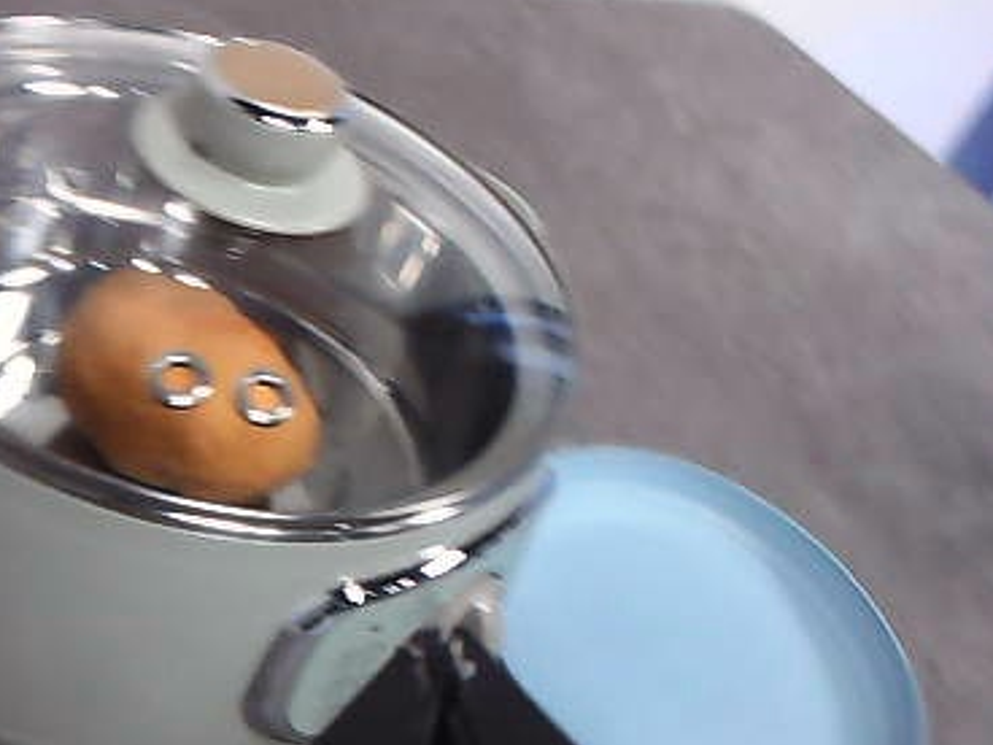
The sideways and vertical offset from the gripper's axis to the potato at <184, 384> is 3.1in to the left and 2.0in down.
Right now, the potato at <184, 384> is 10.4in from the gripper tips.
